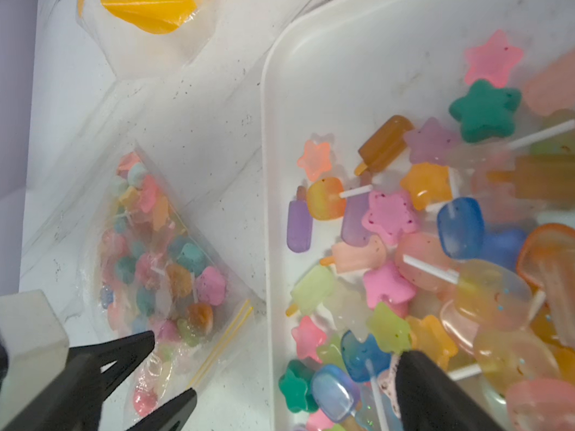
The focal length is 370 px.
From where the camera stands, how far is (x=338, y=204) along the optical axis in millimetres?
195

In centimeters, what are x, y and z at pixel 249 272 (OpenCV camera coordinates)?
(-2.7, 3.4, 24.8)

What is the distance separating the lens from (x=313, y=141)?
0.688 feet

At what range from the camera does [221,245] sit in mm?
266

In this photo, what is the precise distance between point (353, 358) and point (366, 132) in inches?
4.02

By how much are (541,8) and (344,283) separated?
13.8 cm

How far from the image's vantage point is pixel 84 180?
41.6cm

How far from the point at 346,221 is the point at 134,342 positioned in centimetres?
14.6

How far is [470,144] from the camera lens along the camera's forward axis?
0.511 feet

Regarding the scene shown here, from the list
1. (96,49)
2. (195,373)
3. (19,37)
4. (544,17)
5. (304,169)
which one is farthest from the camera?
(19,37)

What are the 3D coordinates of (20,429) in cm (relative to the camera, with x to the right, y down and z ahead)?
(-5.1, 3.8, 6.9)

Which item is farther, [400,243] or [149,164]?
[149,164]

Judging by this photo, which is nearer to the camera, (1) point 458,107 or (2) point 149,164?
(1) point 458,107

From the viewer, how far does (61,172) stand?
18.33 inches

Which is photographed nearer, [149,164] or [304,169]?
[304,169]

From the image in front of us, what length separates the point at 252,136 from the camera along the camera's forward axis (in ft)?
0.80

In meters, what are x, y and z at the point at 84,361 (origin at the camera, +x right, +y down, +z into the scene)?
(-0.050, 0.033, 0.089)

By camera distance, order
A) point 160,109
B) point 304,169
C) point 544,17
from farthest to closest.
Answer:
point 160,109
point 304,169
point 544,17

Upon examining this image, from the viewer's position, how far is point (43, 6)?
54.4cm

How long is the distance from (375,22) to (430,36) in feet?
0.10

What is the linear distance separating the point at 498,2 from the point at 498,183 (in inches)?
2.80

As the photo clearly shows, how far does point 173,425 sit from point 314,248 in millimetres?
120

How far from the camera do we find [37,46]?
0.55 meters
